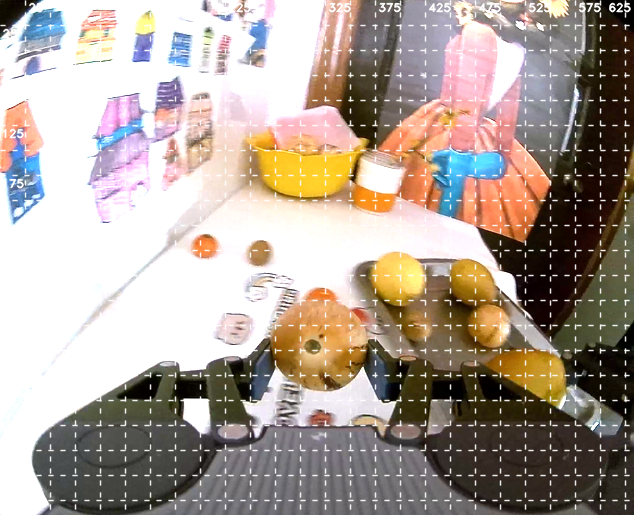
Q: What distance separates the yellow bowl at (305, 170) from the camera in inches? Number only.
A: 17.6
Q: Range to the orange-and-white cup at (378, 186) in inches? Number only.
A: 19.0
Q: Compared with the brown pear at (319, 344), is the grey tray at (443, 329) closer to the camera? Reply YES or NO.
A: NO.
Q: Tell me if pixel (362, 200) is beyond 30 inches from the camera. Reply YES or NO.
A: NO.
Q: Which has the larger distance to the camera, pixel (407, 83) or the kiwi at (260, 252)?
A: pixel (407, 83)
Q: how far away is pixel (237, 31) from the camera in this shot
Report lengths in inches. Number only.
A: 11.6
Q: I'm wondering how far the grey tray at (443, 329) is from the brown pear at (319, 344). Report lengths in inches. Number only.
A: 8.3
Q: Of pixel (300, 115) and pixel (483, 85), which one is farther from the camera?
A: pixel (483, 85)
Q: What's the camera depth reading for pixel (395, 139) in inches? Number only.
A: 29.6
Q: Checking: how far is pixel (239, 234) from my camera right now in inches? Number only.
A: 15.0
